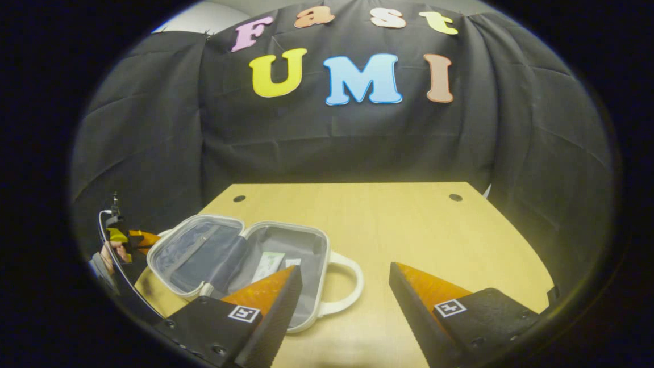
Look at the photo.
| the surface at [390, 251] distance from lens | 38.5 centimeters |
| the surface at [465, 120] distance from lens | 63.0 centimeters |
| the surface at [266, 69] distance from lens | 71.3 centimeters |
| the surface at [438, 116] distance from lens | 66.4 centimeters |
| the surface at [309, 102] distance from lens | 75.8 centimeters |
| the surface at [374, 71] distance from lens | 64.2 centimeters |
